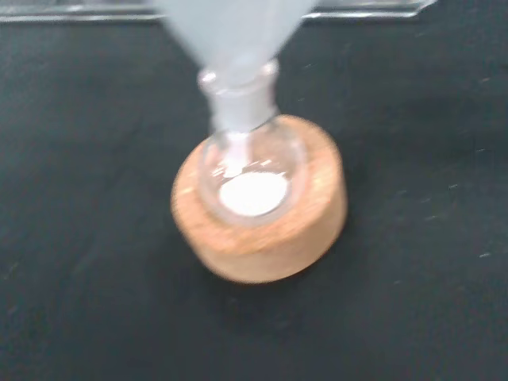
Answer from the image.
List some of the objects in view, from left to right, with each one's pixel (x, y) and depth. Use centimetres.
translucent plastic funnel: [232, 39]; 14.7 cm
clear glass flask: [252, 168]; 21.1 cm
round cork ring: [282, 248]; 20.3 cm

